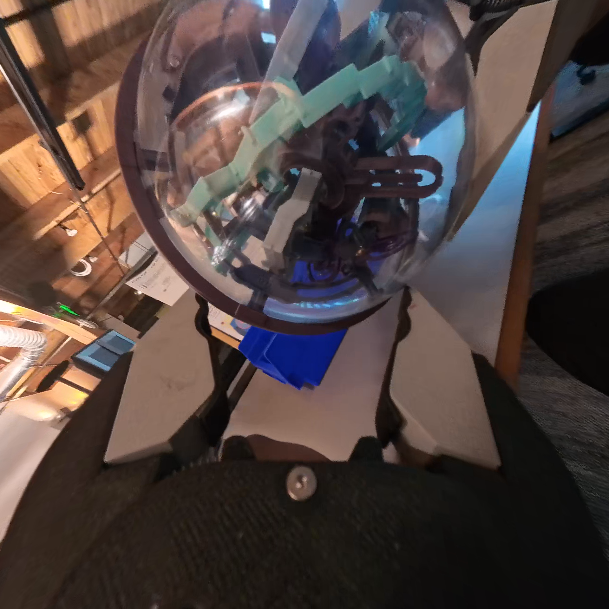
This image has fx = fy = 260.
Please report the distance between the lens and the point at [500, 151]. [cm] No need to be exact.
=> 13
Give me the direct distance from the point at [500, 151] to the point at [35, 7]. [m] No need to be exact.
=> 3.87
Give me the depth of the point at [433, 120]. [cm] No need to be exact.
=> 10
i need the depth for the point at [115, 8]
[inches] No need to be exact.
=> 104
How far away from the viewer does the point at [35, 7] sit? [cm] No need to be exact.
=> 211
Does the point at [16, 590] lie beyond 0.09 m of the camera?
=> no
